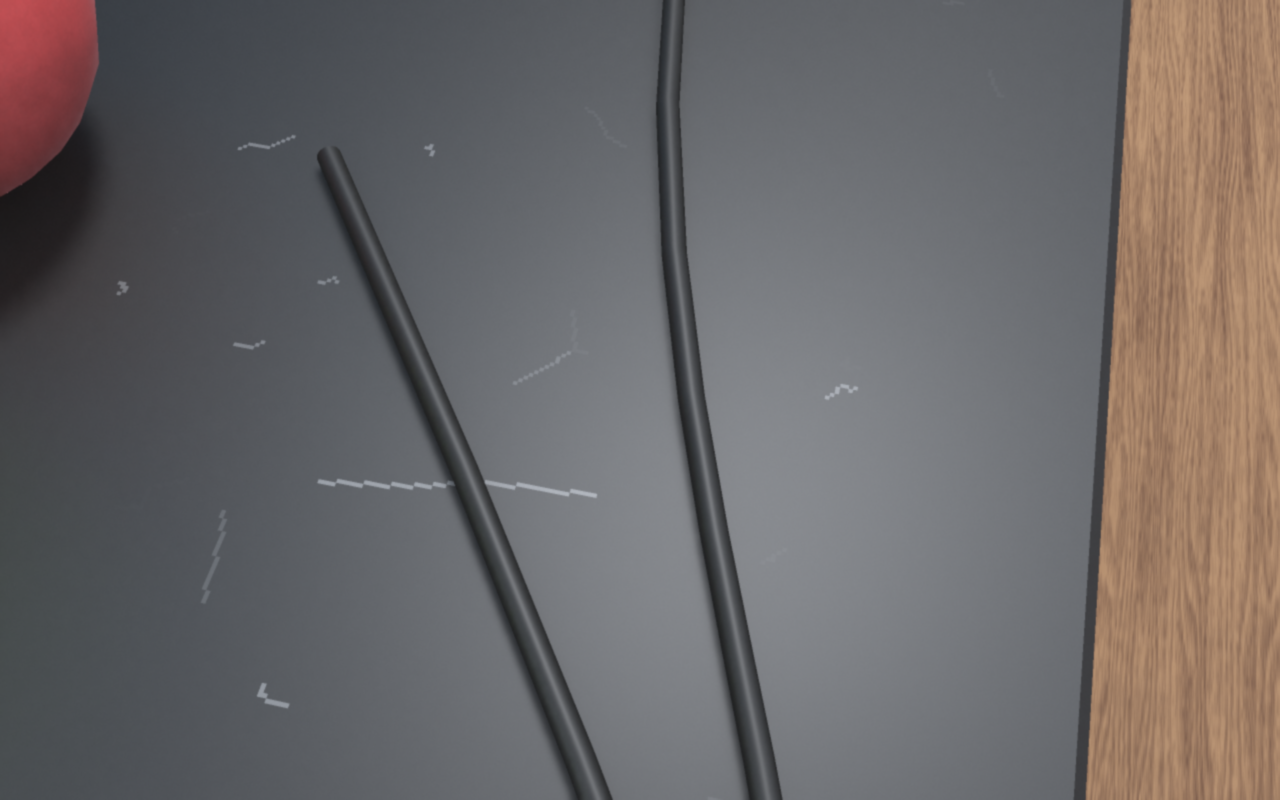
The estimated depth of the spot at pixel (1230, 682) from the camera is 37.1 in.
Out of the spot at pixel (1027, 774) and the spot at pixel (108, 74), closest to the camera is the spot at pixel (1027, 774).
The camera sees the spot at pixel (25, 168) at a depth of 8.9 in.
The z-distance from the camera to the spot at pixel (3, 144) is 8.5 in.
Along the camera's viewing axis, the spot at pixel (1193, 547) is 39.3 in out.
